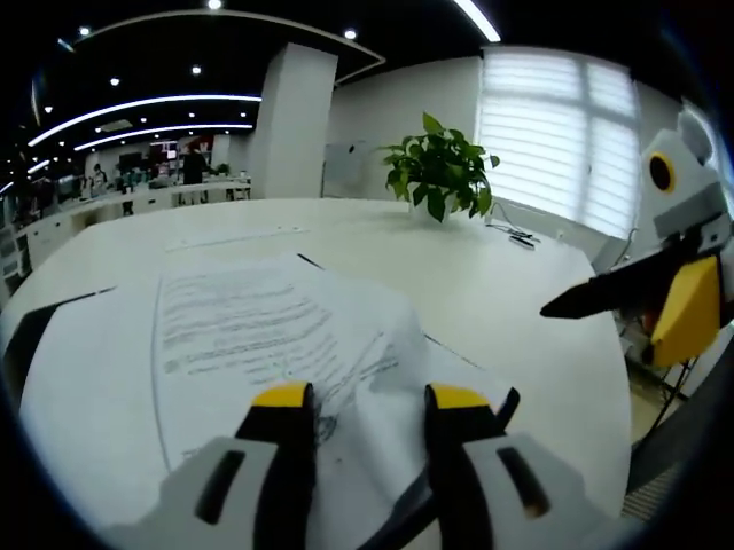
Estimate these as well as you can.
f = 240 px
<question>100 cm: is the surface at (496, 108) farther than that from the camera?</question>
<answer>yes</answer>
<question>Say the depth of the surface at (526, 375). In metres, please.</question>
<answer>0.150 m, roughly.</answer>
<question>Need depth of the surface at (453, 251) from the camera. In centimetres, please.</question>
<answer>It's roughly 46.8 cm from the lens.</answer>
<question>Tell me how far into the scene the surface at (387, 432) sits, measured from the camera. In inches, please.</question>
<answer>The surface at (387, 432) sits about 3.7 in away.</answer>
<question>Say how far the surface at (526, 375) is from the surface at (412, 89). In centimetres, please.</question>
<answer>Straight line: 329.5 cm.</answer>
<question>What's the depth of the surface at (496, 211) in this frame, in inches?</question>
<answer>It's about 78.5 in away.</answer>
